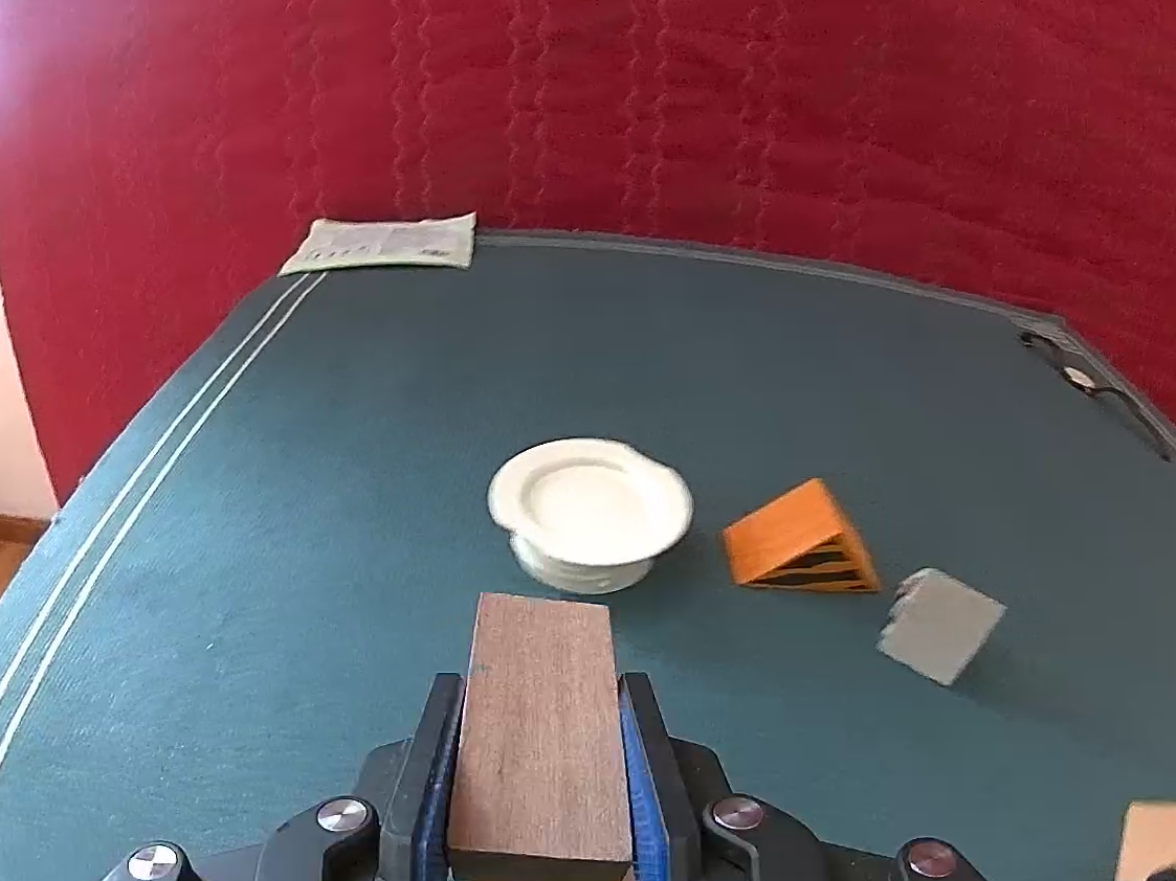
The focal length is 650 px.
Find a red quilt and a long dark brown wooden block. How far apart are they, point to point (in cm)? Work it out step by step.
Red quilt: pixel (523, 60), depth: about 43.6 cm
Long dark brown wooden block: pixel (540, 806), depth: about 9.1 cm
Gap across the image: about 42.7 cm
Depth gap = 43.6 - 9.1 = 34.5 cm
Total distance = sqrt(gap across the image^2 + depth gap^2) = sqrt(42.7^2 + 34.5^2) = 54.9 cm
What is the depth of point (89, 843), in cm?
12.9
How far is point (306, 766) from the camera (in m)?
0.159
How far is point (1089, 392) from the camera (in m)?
0.381
